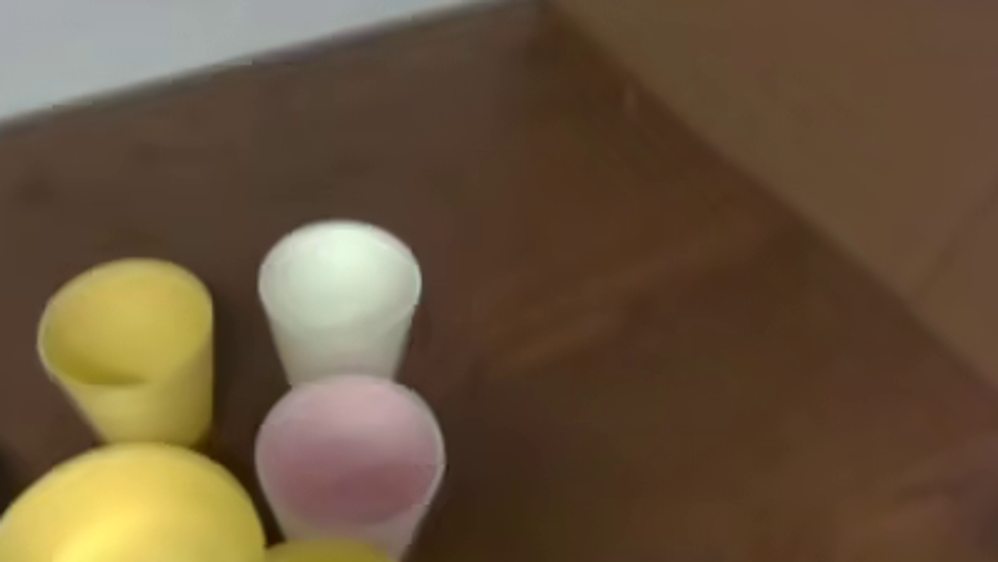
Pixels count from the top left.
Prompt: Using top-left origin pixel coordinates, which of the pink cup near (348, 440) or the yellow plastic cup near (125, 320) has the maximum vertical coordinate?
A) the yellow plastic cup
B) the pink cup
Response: B) the pink cup

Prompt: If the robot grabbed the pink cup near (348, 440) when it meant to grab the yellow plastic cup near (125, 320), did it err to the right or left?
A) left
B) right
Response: B) right

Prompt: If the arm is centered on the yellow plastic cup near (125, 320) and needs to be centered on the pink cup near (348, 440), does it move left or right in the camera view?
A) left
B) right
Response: B) right

